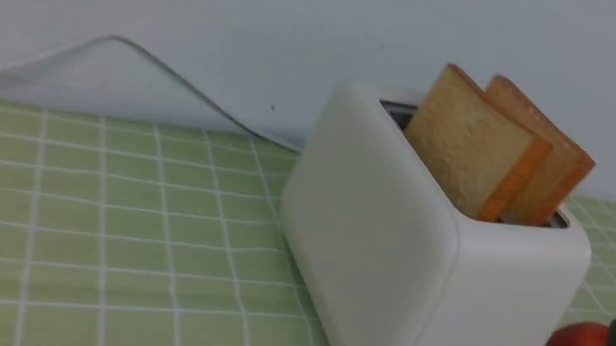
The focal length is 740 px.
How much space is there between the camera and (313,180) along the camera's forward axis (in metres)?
0.571

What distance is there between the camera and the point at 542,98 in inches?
33.26

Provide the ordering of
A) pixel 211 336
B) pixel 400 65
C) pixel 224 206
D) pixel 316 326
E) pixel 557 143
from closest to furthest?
pixel 557 143 → pixel 211 336 → pixel 316 326 → pixel 224 206 → pixel 400 65

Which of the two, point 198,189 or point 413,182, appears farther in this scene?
point 198,189

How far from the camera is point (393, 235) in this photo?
18.06 inches

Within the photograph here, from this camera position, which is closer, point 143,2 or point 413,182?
point 413,182

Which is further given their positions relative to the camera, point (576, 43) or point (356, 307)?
point (576, 43)

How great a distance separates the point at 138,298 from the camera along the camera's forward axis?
521 mm

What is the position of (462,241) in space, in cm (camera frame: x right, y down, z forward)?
(8.9, 4.0, 41.9)

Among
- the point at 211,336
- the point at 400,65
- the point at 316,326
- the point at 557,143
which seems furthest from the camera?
the point at 400,65

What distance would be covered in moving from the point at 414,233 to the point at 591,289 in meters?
0.401

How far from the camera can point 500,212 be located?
46.0cm

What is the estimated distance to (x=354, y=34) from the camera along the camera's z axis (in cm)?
74.0

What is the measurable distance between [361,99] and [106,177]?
0.234m

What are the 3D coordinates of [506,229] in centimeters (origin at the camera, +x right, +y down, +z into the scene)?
(11.9, 3.4, 43.7)

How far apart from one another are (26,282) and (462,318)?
28.3 cm

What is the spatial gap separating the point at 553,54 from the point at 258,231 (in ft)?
1.325

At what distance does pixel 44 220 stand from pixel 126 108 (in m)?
0.198

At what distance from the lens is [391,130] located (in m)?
0.499

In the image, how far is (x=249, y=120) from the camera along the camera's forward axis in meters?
0.770

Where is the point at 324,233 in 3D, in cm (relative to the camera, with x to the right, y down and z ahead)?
(1.2, 4.5, 54.2)

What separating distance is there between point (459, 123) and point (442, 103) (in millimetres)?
25

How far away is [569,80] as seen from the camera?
2.747ft
